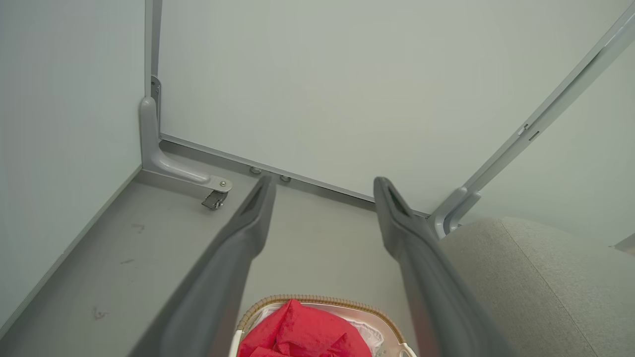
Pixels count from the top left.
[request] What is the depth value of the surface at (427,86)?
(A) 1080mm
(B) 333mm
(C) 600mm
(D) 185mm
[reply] C
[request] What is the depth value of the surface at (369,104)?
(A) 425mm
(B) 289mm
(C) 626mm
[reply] C
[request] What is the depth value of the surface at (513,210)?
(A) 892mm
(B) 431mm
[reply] A
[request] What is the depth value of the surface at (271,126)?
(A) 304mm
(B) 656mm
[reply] B
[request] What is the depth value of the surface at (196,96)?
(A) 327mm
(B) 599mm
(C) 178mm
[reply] B
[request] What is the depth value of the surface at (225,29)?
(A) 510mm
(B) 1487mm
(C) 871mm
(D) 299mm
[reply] A
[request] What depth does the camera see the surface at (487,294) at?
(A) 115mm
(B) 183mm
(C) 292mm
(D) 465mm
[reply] D
